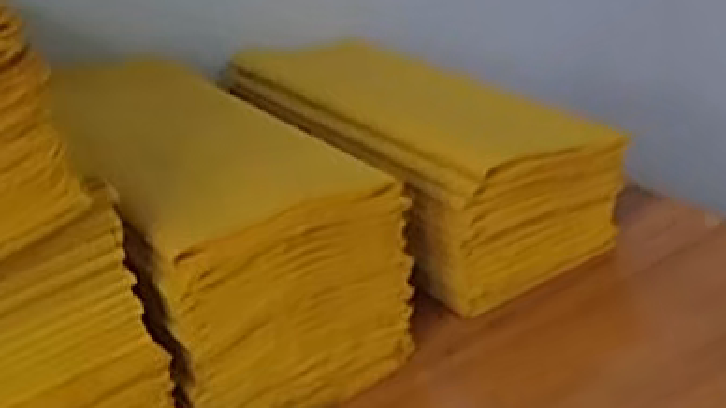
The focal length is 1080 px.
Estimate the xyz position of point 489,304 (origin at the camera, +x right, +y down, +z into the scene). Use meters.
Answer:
(0.077, 0.061, 0.661)

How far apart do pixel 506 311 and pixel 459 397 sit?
8.9 centimetres

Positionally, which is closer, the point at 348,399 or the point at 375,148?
the point at 348,399

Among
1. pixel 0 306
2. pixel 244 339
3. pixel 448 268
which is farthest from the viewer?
pixel 448 268

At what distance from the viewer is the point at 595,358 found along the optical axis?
603 mm

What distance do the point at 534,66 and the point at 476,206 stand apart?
0.427m

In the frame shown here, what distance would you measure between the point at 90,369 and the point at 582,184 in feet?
1.020

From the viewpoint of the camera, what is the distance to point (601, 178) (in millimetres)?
668

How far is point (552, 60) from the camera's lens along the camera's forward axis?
1.033 meters

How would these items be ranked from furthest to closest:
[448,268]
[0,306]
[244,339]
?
[448,268], [244,339], [0,306]

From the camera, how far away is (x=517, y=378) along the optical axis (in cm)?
59.4

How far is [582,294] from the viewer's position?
2.171 ft

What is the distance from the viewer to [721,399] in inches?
22.02

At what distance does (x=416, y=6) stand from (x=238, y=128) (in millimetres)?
225

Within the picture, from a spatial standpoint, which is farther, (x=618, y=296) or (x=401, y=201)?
(x=618, y=296)

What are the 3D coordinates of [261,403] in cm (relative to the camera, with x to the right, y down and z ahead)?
(-5.3, 10.3, 57.4)

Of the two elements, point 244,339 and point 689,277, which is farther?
point 689,277

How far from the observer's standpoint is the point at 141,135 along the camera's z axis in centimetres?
61.3

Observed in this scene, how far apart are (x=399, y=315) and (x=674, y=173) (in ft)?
2.476

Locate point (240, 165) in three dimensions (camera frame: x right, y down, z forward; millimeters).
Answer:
(-69, -22, 622)

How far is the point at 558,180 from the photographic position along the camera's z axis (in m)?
0.650

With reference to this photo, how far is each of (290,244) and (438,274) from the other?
0.142m

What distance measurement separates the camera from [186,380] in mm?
549
